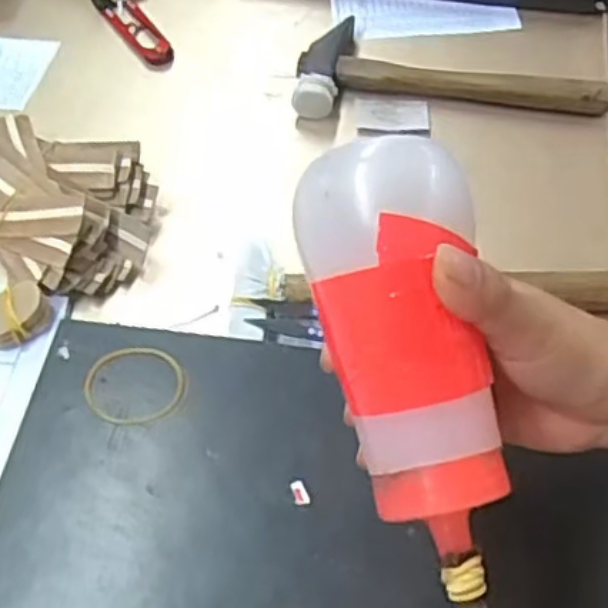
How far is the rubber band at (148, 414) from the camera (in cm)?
42.5
